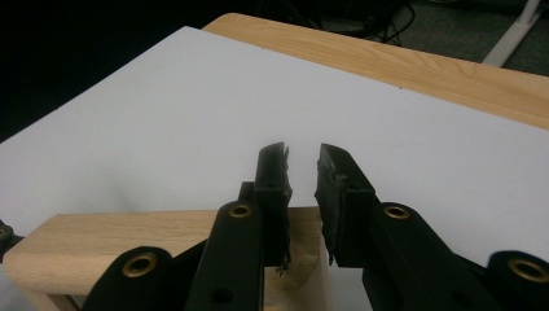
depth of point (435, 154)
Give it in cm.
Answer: Estimated at 23.0 cm.
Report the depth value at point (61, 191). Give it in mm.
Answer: 301 mm, roughly.
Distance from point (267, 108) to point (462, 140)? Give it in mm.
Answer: Somewhere around 187 mm.
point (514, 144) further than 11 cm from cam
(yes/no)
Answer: Yes.
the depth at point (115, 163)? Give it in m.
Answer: Close to 0.310 m.
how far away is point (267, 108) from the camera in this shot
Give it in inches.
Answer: That's 12.3 in.
